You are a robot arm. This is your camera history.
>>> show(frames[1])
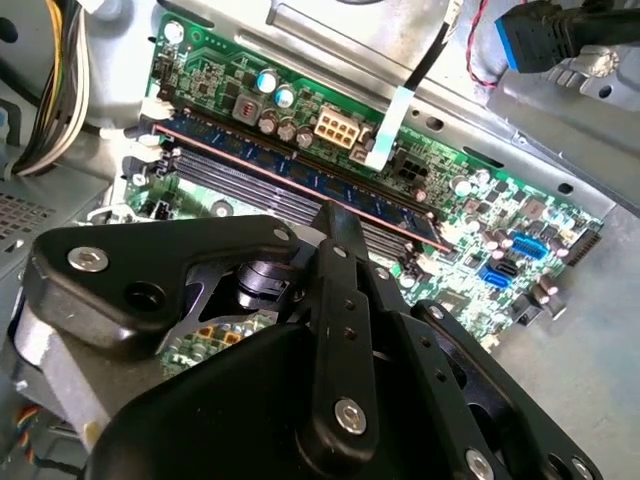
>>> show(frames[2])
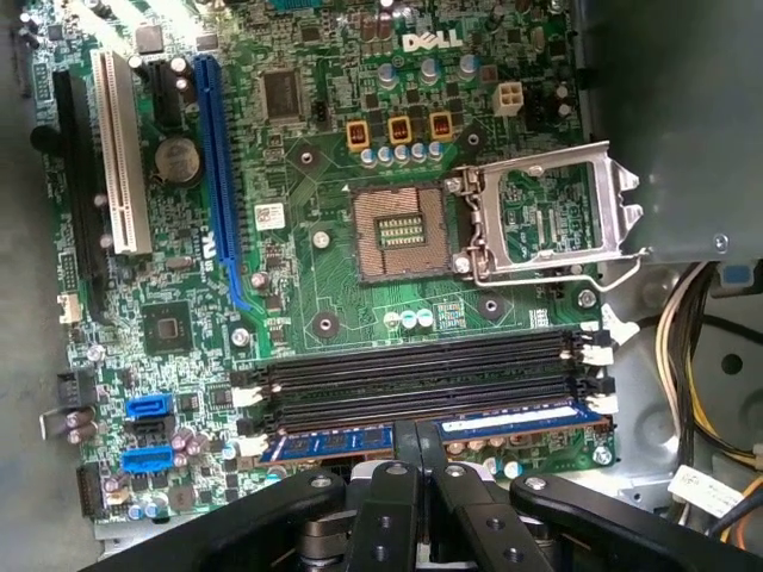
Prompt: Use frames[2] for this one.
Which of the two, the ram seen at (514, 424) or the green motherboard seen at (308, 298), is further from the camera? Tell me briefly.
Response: The farther one is the green motherboard.

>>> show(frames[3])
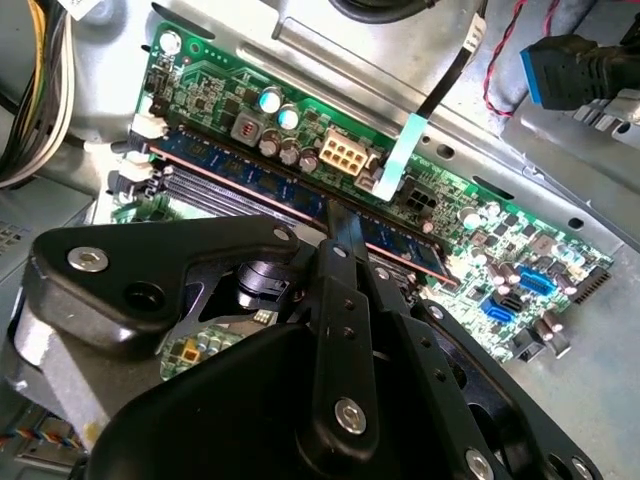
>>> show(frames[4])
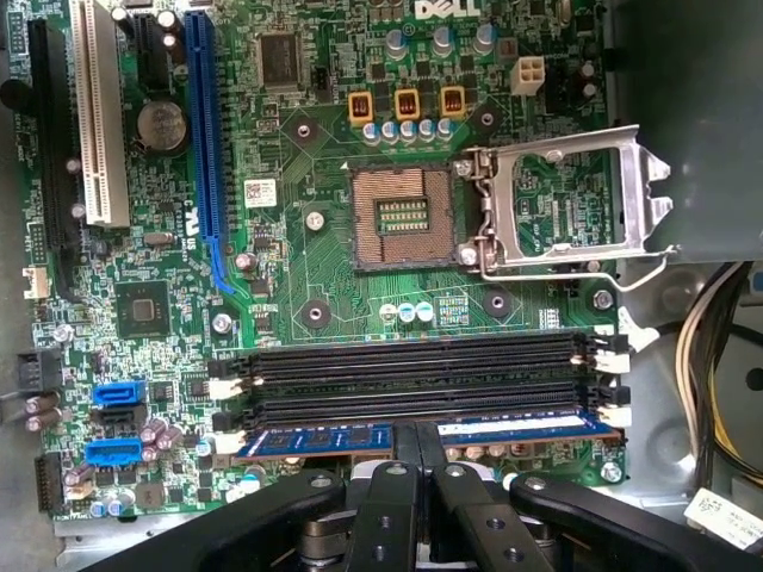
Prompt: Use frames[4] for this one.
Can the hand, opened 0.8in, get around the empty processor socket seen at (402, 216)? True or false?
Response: false

